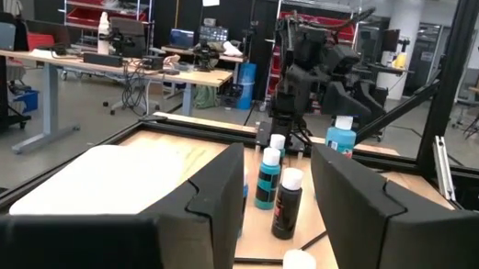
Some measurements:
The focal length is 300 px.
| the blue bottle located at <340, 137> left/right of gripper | Right |
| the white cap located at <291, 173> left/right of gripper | Right |
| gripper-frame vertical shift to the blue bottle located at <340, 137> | 0.16 m down |
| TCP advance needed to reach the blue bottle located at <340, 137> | 0.35 m |
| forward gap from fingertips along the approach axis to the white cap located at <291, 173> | 0.26 m |
